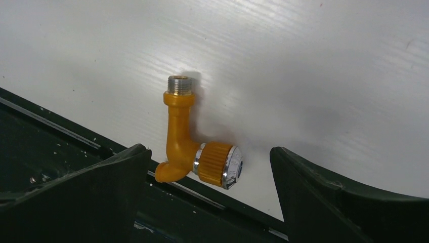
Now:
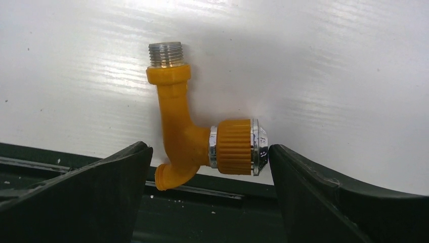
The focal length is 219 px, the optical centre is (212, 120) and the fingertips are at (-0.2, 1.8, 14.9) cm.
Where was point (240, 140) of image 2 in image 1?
[217, 159]
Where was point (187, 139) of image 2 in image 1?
[181, 148]
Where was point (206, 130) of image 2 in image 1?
[197, 145]
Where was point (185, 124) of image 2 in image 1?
[182, 137]
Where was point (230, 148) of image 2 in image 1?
[209, 163]
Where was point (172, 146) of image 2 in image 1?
[171, 149]
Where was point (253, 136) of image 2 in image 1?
[226, 159]
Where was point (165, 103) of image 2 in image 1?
[171, 119]
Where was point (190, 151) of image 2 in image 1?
[182, 157]
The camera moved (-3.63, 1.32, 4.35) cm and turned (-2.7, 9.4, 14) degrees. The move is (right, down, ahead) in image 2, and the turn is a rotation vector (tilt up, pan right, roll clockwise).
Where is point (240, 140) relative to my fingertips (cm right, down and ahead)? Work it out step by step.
Same point in image 1: (217, 159)
Lens distortion: small
With the camera's turn undone = (217, 159) rotated by (2.7, -9.4, -14) degrees = (189, 151)
Disparity in x = 189 − 240 = -51 px
Pixels from centre = 189 − 212 = -23 px
Depth = (focal length × move right − pixels from centre × move ahead) ÷ disparity = (219 × (-3.63) − (-23) × 4.35) ÷ (-51) = (-794.97 − (-100.05)) ÷ (-51) = -694.92 ÷ (-51) = 13.6 cm
Right of the camera = (x − centre x) × depth ÷ focal length = (240 − 212) × 13.6 ÷ 219 = 1.7 cm
Down from the camera = (y − centre y) × depth ÷ focal length = (140 − 120) × 13.6 ÷ 219 = 1.2 cm
Offset = (right, down, depth) − fingertips = (1.7, 1.2, 13.6) − (-0.2, 1.8, 14.9) = (1.9, -0.6, -1.3) cm
Is that point where the fingertips would close? maybe
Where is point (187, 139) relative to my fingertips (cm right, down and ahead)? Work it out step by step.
Same point in image 1: (181, 148)
Lens distortion: small
With the camera's turn undone = (181, 148) rotated by (2.7, -9.4, -14) degrees = (151, 150)
Disparity in x = 151 − 187 = -36 px
Pixels from centre = 151 − 212 = -61 px
Depth = (focal length × move right − pixels from centre × move ahead) ÷ disparity = (219 × (-3.63) − (-61) × 4.35) ÷ (-36) = (-794.97 − (-265.35)) ÷ (-36) = -529.62 ÷ (-36) = 14.7 cm
Right of the camera = (x − centre x) × depth ÷ focal length = (187 − 212) × 14.7 ÷ 219 = -1.7 cm
Down from the camera = (y − centre y) × depth ÷ focal length = (139 − 120) × 14.7 ÷ 219 = 1.3 cm
Offset = (right, down, depth) − fingertips = (-1.7, 1.3, 14.7) − (-0.2, 1.8, 14.9) = (-1.5, -0.5, -0.2) cm
Is that point where the fingertips would close? yes
